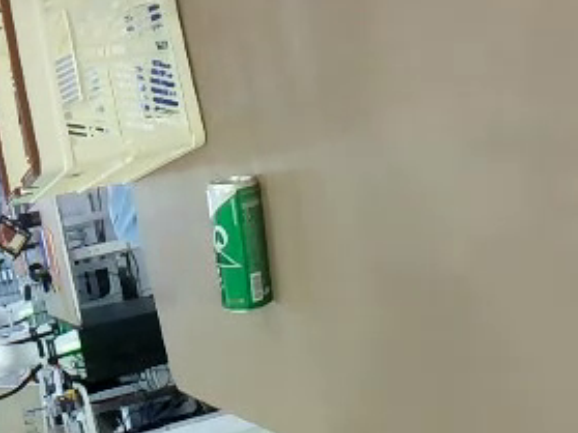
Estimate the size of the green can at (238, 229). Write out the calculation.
True span: about 12.9 cm
Edges: (232, 179), (249, 308)
Span in pixels = sqrt((249 - 232)^2 + (308 - 179)^2) = 130 px
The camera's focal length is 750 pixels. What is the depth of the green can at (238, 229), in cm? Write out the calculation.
Depth = focal length * true span / span in pixels = 750 * 12.9 / 130 = 74.4 cm
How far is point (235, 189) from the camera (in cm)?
71.2
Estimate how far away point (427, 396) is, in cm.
51.4
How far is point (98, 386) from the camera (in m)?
3.419
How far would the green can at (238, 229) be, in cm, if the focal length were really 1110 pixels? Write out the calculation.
Depth = focal length * true span / span in pixels = 1110 * 12.9 / 130 = 110.1 cm
